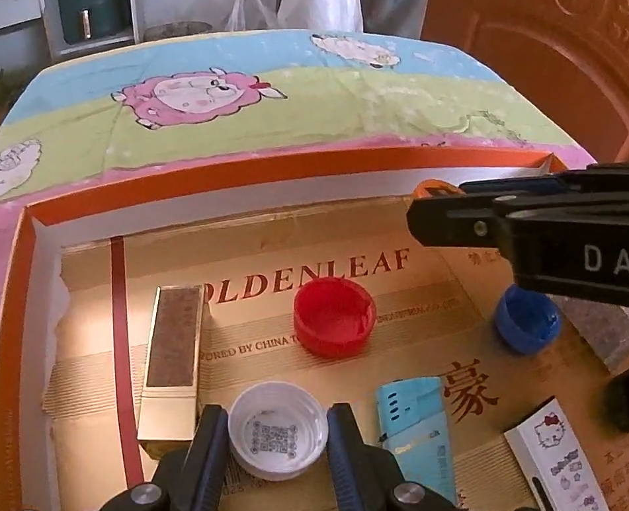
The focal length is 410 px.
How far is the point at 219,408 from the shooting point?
107 millimetres

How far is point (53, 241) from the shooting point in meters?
0.160

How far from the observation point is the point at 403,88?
0.341 meters

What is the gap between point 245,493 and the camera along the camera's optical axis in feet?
0.360

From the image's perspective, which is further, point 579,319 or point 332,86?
point 332,86

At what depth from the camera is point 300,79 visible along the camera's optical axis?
32.6 cm

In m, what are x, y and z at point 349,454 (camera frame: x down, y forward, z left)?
(0.048, 0.091, -0.009)

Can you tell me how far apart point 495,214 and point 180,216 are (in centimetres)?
13.4

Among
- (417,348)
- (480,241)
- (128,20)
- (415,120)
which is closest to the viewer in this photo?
(480,241)

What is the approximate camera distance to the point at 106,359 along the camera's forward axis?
13.6 centimetres

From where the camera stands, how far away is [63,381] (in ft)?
0.415

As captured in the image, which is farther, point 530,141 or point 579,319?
point 530,141

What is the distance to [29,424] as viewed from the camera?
0.338 feet

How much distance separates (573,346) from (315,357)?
0.127m

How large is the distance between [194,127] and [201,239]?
11.5 cm

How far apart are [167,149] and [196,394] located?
175 millimetres

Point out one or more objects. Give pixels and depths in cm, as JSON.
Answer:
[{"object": "shallow orange-rimmed cardboard tray", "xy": [9, 352], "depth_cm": 10.7}]

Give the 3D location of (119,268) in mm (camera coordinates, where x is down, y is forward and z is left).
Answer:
(4, 165, 86)
